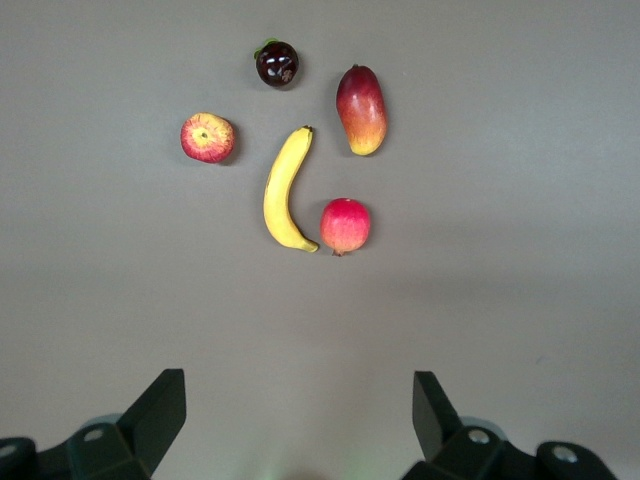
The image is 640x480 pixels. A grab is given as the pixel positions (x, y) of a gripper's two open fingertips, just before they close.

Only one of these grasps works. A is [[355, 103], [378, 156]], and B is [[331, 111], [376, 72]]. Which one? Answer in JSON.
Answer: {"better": "B", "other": "finger_hits_object"}

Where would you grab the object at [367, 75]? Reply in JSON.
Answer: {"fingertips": [[333, 121], [390, 99]]}

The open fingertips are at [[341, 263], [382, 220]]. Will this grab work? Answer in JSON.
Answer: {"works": false, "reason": "slips"}

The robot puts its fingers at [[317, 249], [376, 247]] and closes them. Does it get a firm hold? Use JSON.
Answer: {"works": false, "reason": "slips"}

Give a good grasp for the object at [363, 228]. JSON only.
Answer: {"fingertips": [[314, 227], [374, 221]]}

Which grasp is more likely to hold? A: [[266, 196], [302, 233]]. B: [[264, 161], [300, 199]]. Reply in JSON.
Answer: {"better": "B", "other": "too_narrow"}

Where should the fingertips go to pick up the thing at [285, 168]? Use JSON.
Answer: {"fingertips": [[261, 193], [298, 191]]}

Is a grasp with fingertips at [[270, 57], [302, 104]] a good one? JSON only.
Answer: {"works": false, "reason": "finger_hits_object"}

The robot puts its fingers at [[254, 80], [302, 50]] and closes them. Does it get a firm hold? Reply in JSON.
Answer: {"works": true}

